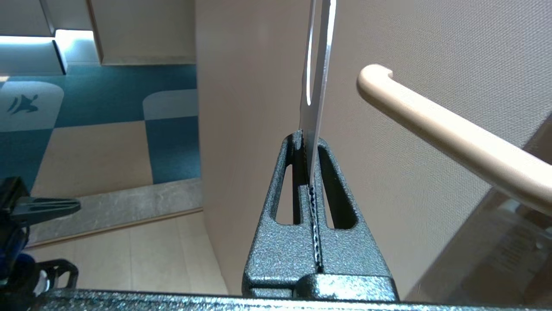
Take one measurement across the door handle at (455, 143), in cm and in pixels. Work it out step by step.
Real size ≈ 1.8 cm
Endpoints: (448, 156), (469, 121)
Size in pixels = √((469 - 448)² + (156 - 121)²) = 41 px
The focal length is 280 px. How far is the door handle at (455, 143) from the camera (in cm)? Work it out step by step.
Depth = focal length · real size / size in pixels = 280 · 1.8 / 41 = 12.3 cm
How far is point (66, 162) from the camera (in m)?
1.489
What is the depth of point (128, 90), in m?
2.211
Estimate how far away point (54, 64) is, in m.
2.219
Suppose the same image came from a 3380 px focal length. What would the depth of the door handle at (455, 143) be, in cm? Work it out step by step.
Depth = focal length · real size / size in pixels = 3380 · 1.8 / 41 = 148.4 cm
